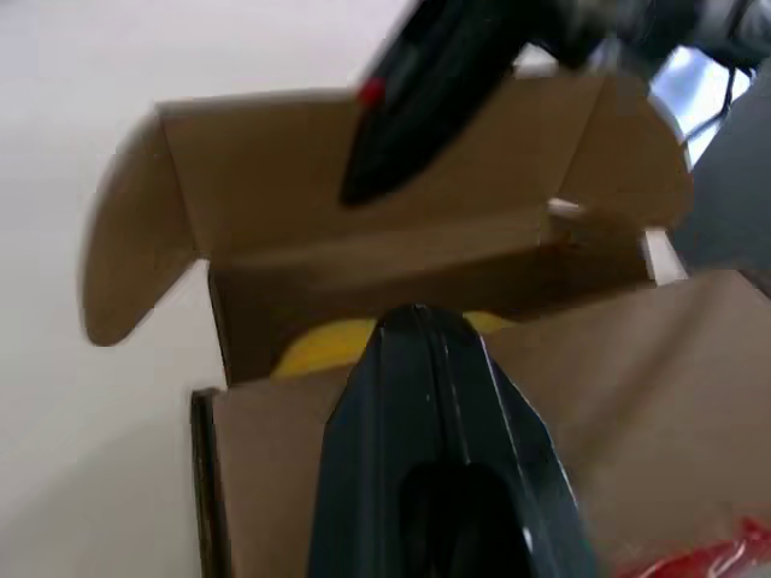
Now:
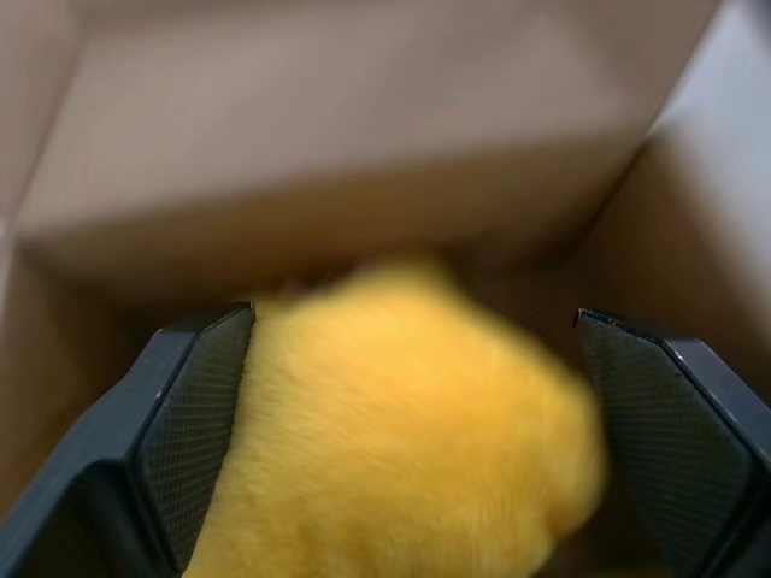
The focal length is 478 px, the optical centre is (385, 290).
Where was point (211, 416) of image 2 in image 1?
on the gripper
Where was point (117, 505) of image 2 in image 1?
on the gripper
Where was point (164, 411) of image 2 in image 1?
on the gripper
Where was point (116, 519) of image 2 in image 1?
on the gripper
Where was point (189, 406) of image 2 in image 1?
on the gripper
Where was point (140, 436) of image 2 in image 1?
on the gripper
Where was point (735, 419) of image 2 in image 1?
on the gripper
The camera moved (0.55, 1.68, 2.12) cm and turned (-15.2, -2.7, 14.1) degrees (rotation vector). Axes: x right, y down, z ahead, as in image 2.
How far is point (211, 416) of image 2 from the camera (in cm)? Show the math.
In image 1: it moves with the camera, so can't triangulate
Depth: about 7.6 cm
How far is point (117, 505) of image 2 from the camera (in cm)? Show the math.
In image 1: it moves with the camera, so can't triangulate
Depth: about 5.7 cm
